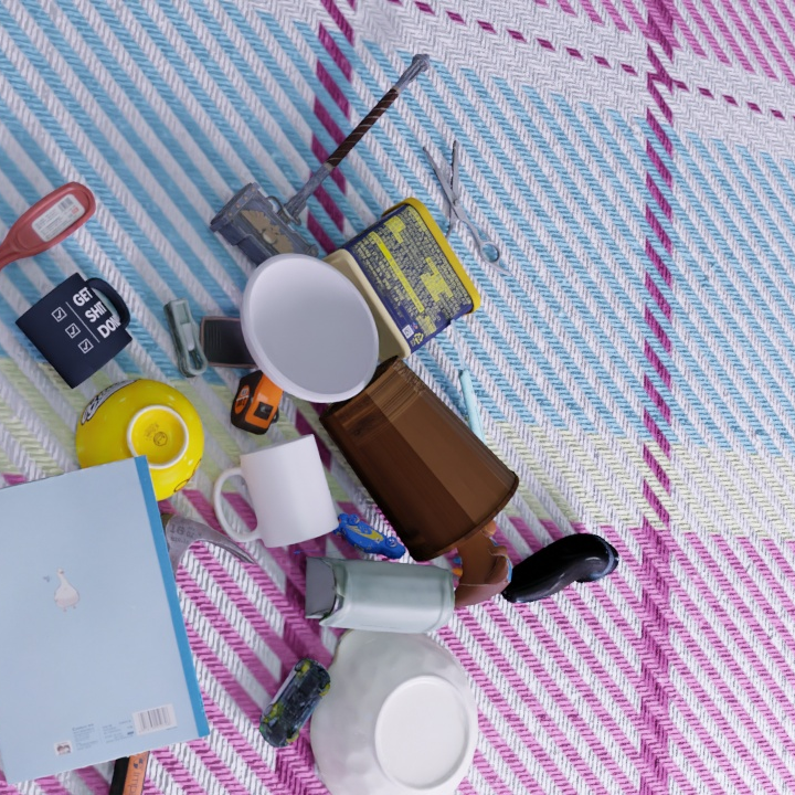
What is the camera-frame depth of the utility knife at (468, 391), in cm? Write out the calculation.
Opposite edges: (456, 325), (478, 439)
Real size parallel to the image plane ≈ 12.1 cm
Size in pixels = √((478 − 456)² + (439 − 325)²) = 116 px
Focal length ≈ 1010 px
Distance = focal length × real size / size in pixels = 1010 × 12.1 / 116 = 105.4 cm
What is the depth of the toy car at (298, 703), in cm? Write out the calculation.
Opposite edges: (319, 663), (268, 743)
Real size parallel to the image plane ≈ 9.1 cm
Size in pixels = √((319 − 268)² + (743 − 663)²) = 95 px
Distance = focal length × real size / size in pixels = 1010 × 9.1 / 95 = 96.7 cm
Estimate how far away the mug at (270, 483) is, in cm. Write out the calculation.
Opposite edges: (216, 516), (327, 481)
Real size parallel to the image plane ≈ 11.1 cm
Size in pixels = √((327 − 216)² + (516 − 481)²) = 116 px
Distance = focal length × real size / size in pixels = 1010 × 11.1 / 116 = 96.6 cm
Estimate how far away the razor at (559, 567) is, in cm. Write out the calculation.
Opposite edges: (501, 593), (617, 553)
Real size parallel to the image plane ≈ 13.3 cm
Size in pixels = √((617 − 501)² + (593 − 553)²) = 123 px
Distance = focal length × real size / size in pixels = 1010 × 13.3 / 123 = 109.2 cm
